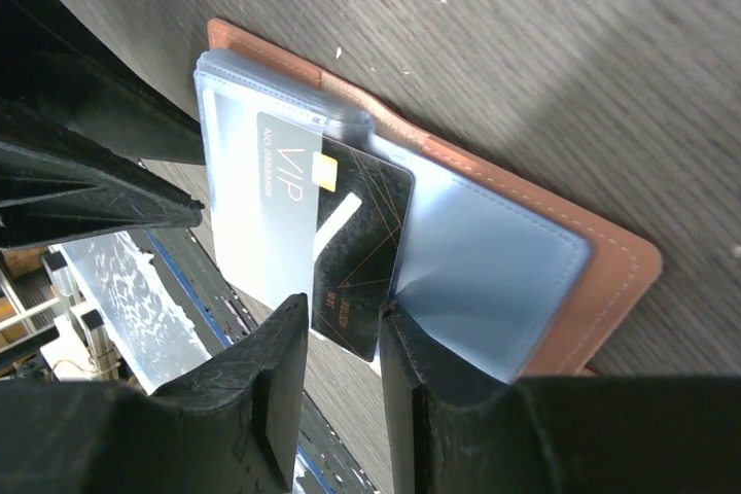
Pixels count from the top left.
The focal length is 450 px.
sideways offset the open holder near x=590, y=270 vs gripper 0.06 m right
